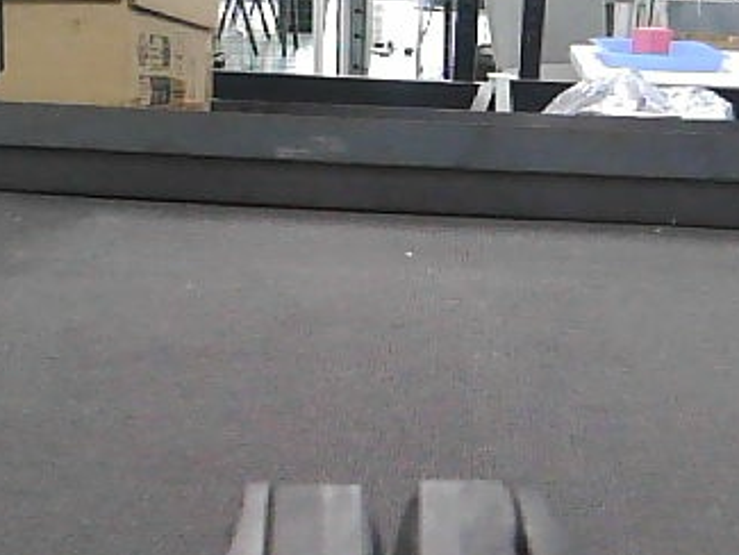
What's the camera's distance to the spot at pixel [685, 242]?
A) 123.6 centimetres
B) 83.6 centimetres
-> B)
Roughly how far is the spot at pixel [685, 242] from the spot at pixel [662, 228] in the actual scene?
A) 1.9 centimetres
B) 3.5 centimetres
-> B)
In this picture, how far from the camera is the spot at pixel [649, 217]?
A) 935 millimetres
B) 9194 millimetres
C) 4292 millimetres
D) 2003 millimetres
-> A)
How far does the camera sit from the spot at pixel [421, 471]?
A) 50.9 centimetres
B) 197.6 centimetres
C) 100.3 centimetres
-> A)
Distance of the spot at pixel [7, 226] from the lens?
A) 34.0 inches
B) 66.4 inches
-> A)
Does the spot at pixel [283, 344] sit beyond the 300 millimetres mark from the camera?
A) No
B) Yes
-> B)
